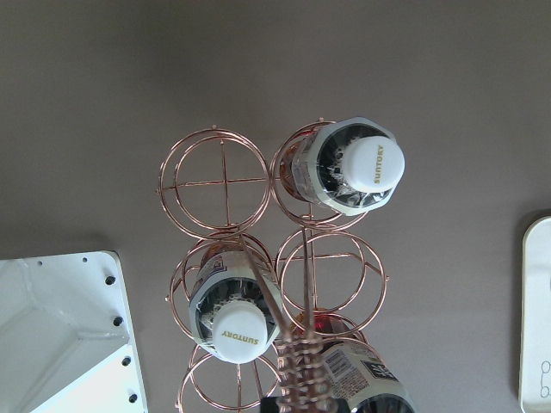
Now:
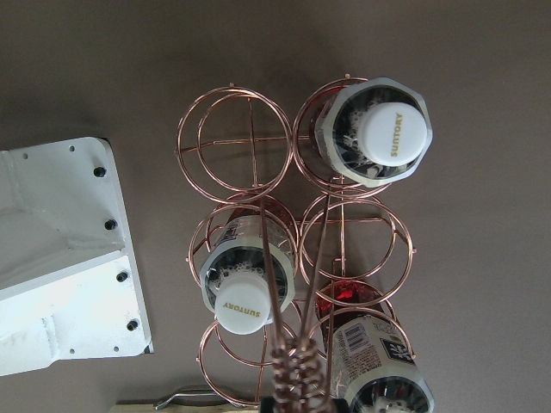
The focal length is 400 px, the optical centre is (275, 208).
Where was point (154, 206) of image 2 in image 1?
[154, 305]
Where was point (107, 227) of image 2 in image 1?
[115, 324]
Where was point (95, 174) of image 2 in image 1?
[107, 282]
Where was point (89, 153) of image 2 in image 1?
[101, 264]
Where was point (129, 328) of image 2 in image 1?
[131, 401]
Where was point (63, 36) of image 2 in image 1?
[78, 167]
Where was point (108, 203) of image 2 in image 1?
[115, 304]
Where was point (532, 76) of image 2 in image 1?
[441, 226]
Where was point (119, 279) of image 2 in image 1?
[124, 364]
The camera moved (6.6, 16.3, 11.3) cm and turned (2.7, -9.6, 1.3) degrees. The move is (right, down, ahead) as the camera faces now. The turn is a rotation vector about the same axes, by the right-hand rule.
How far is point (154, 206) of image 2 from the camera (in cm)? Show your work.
In image 1: (154, 305)
Lens distortion: small
Without the rotation = (154, 305) rotated by (-2.7, 9.6, -1.3) degrees = (226, 323)
Disparity in y = 323 - 206 = 117 px
Pixels from centre = 323 - 208 = 115 px
Depth = (focal length · move down - pixels from centre · move ahead) / disparity = (400 · 16.3 - 115 · 11.3) / 117 = (6520 - 1299.5) / 117 = 5220.5 / 117 = 44.6 cm
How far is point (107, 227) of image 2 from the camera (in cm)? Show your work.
In image 1: (115, 324)
Lens distortion: small
Without the rotation = (115, 324) rotated by (-2.7, 9.6, -1.3) degrees = (190, 341)
Disparity in y = 341 - 227 = 114 px
Pixels from centre = 341 - 208 = 133 px
Depth = (focal length · move down - pixels from centre · move ahead) / disparity = (400 · 16.3 - 133 · 11.3) / 114 = (6520 - 1502.9) / 114 = 5017.1 / 114 = 44.0 cm
